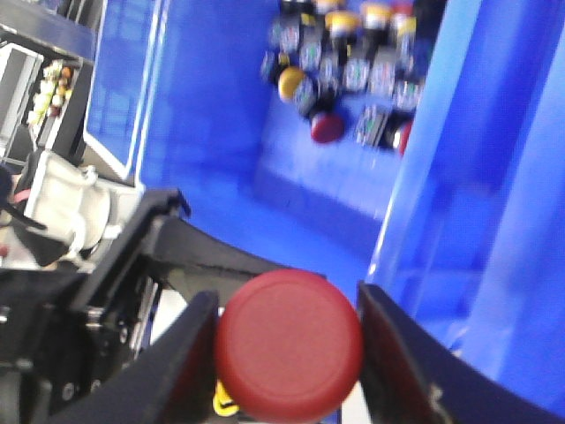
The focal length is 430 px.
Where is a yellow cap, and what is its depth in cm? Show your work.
Pixel: (291, 77)
Edge pixels: (280, 98), (297, 67)
Apparent size = sqrt((297 - 280)**2 + (98 - 67)**2) = 35 px
Physical size ~ 3.9 cm
Depth = focal length * physical size / apparent size = 430 * 3.9 / 35 = 47.9 cm
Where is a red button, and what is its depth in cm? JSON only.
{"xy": [289, 339], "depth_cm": 9.4}
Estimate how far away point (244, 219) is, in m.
0.466
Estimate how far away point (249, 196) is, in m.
0.574
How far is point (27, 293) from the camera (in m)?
0.159
